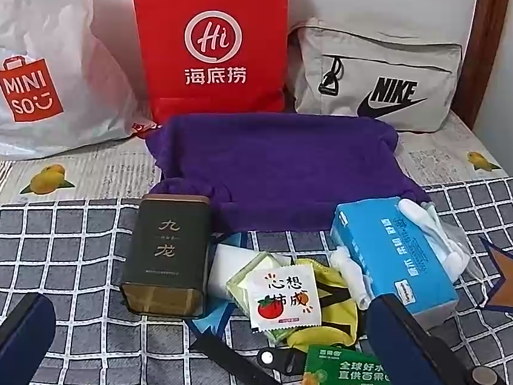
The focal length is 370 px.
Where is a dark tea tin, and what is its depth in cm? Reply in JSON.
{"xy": [166, 254], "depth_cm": 35.1}
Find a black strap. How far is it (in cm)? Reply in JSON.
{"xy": [254, 370], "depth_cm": 31.8}
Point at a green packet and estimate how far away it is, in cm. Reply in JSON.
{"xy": [347, 375], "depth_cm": 29.6}
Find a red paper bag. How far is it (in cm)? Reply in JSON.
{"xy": [212, 36], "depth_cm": 52.0}
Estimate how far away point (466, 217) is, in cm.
44.6
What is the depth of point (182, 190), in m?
0.467
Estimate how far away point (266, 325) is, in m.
0.304
